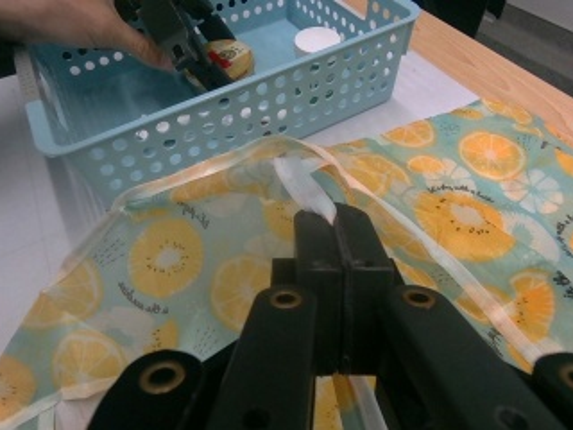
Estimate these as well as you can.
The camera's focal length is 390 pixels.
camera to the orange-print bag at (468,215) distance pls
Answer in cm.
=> It's roughly 28 centimetres from the lens.
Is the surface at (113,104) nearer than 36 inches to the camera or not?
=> yes
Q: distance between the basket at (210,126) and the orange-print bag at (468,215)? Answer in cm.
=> Just about 20 centimetres.
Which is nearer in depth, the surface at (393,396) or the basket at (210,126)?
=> the surface at (393,396)
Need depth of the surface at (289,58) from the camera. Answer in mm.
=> Depth: 416 millimetres.
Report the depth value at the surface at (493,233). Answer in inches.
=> It's about 10 inches away.
